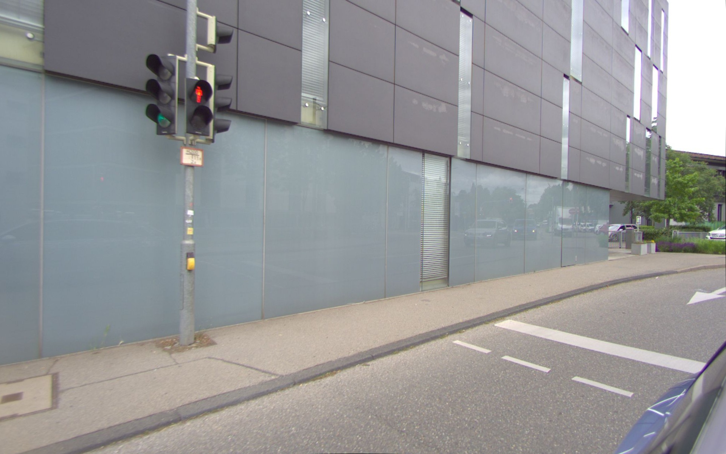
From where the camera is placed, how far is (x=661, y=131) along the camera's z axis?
1920 centimetres

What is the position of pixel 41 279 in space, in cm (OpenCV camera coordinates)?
(-329, 57, 390)

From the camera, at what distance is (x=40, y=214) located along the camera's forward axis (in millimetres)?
3923

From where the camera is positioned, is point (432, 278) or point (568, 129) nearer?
point (432, 278)

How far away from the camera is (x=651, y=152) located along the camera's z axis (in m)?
18.6

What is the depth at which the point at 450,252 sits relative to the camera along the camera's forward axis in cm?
850

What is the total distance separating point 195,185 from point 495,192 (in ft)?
23.8

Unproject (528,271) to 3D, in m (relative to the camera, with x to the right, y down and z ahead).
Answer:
(4.82, 1.32, 10.64)

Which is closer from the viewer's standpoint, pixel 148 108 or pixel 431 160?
pixel 148 108

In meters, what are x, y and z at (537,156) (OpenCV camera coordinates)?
(5.08, -1.80, 10.64)

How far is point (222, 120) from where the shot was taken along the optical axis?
15.1 feet

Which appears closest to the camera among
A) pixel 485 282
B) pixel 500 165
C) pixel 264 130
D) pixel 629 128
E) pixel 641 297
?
pixel 264 130

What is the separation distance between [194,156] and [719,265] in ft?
53.6

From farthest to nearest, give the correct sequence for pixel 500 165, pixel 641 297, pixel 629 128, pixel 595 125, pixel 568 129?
1. pixel 629 128
2. pixel 595 125
3. pixel 568 129
4. pixel 500 165
5. pixel 641 297

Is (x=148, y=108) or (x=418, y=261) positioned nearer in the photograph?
(x=148, y=108)

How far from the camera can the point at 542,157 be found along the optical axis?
1066 centimetres

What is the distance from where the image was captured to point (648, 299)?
7203 millimetres

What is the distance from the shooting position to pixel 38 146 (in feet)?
12.8

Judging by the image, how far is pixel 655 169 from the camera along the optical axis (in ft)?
60.7

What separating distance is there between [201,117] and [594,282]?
8.88 meters

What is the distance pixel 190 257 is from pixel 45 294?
1466mm

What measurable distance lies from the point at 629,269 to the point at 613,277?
238 centimetres

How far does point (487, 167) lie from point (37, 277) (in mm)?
8637
